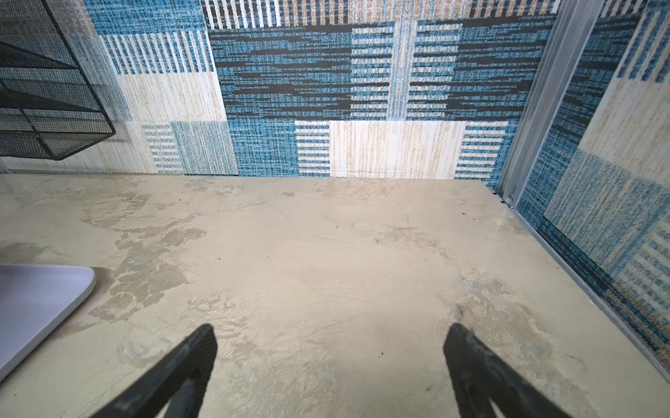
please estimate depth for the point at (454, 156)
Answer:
0.460 meters or so.
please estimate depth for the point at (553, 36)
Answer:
0.353 meters or so.
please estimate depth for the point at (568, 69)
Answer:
0.347 meters or so.
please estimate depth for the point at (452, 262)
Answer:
0.292 meters or so.
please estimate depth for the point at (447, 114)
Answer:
0.428 meters or so.
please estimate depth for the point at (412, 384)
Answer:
0.188 meters or so.
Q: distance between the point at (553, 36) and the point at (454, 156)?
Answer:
Roughly 0.204 meters.
